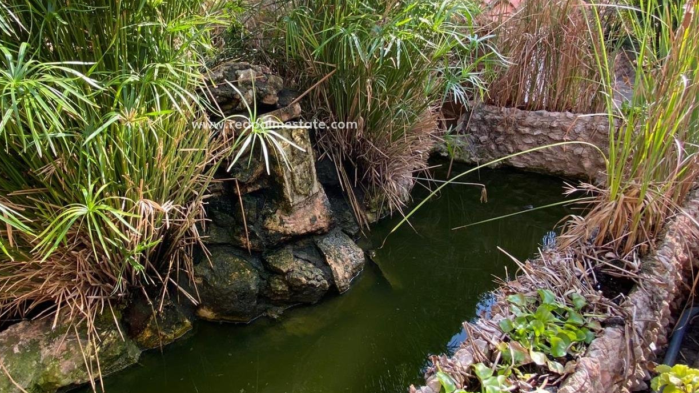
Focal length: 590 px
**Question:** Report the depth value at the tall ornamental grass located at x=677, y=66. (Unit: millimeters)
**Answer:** 1787 millimeters or so.

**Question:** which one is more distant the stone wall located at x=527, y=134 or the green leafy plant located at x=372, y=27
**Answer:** the stone wall

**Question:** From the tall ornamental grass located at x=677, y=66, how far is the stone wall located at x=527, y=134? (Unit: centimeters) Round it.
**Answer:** My estimate is 169 centimeters.

